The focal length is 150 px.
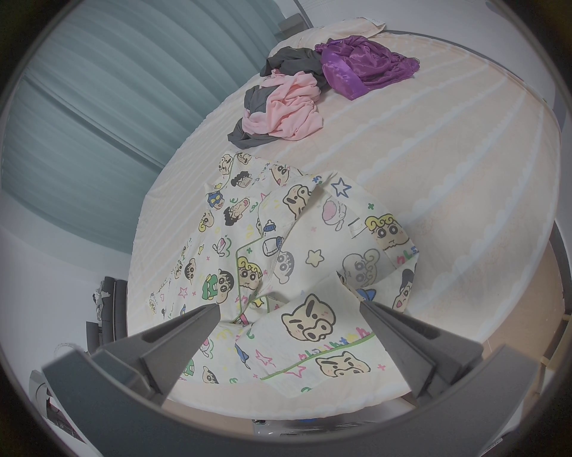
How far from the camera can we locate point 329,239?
18.7cm

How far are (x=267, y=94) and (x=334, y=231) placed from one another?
1.143ft

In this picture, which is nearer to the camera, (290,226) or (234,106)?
(290,226)

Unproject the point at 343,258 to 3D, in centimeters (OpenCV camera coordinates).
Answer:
(6.6, 3.4, 16.9)

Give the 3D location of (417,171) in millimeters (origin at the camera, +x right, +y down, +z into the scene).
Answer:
(167, -72, 153)

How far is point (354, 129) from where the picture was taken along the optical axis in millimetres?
222

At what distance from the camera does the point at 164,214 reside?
21.67 inches

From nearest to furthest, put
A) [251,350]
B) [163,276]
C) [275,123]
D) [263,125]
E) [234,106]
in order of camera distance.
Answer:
[251,350]
[275,123]
[263,125]
[163,276]
[234,106]

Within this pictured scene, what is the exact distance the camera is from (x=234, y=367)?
0.163m

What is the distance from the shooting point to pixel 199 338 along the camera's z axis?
0.065 metres

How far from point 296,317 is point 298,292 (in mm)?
55

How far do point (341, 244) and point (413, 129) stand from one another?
21.5 cm

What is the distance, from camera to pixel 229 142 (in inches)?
17.34

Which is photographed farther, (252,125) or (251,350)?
(252,125)

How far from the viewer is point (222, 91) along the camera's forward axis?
973mm

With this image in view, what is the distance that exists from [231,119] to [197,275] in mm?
612

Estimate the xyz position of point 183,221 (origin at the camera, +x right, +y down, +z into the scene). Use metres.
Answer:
(-0.304, -0.022, 0.410)

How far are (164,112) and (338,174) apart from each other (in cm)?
156.7

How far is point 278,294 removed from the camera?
7.69 inches

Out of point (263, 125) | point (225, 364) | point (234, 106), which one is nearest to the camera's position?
point (225, 364)

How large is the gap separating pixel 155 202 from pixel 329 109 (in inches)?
38.75

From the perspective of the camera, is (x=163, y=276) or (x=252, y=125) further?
(x=163, y=276)

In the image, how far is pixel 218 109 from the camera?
2.543ft
